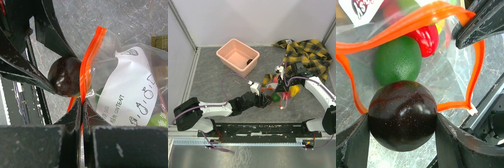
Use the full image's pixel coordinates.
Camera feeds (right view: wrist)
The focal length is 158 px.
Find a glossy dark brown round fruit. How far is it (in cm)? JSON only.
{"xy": [402, 114], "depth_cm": 12.4}
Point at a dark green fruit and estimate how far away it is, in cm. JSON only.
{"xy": [396, 60], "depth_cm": 20.1}
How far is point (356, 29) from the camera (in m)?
0.121
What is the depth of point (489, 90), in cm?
41.1
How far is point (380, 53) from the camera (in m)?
0.208
